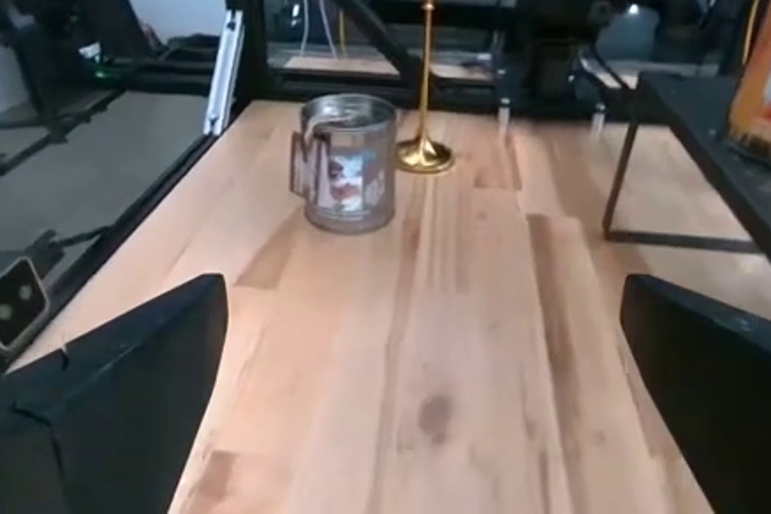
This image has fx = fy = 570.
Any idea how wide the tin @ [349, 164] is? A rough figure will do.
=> About 79 millimetres
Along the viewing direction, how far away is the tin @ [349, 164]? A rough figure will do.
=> About 429 millimetres
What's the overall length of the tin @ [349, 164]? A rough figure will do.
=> About 113 millimetres
